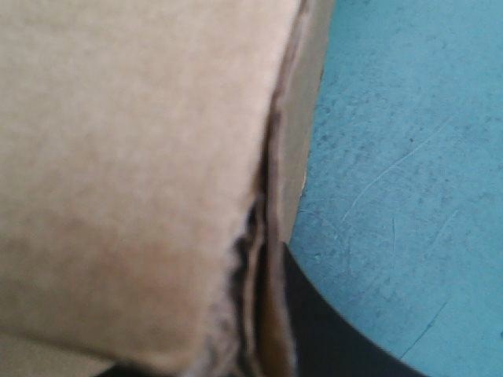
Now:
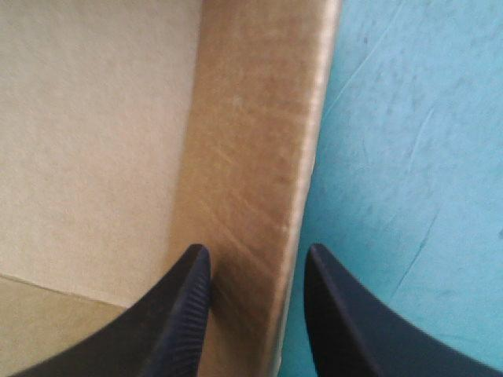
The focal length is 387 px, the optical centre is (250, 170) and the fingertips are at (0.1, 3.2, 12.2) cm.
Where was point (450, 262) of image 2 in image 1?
[452, 349]
